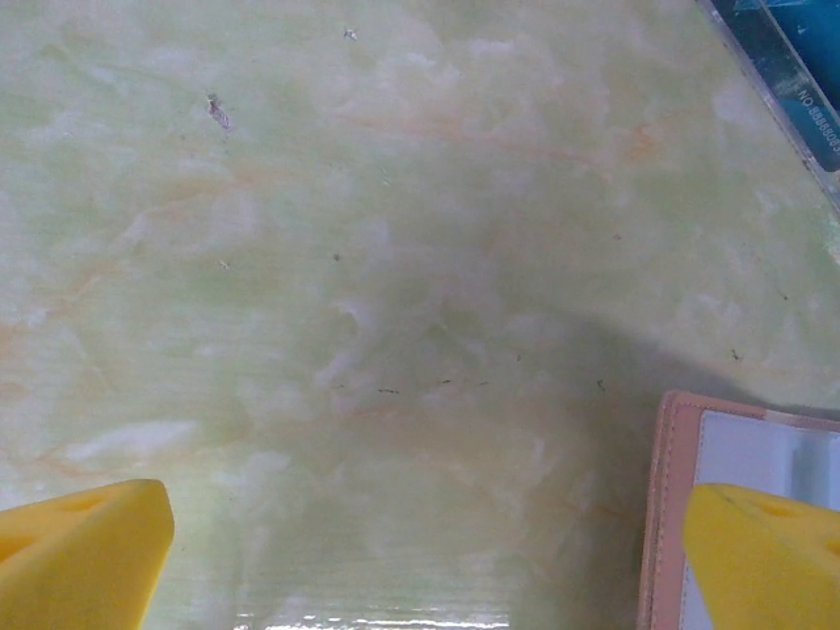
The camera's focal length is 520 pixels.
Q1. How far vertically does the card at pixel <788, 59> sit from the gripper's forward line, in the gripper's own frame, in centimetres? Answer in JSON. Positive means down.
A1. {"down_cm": -6.3}

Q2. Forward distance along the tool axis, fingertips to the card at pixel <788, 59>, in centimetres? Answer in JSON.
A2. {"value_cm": 12.9}

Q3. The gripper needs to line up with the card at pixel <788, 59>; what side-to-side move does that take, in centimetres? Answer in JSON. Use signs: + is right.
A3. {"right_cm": 12.2}

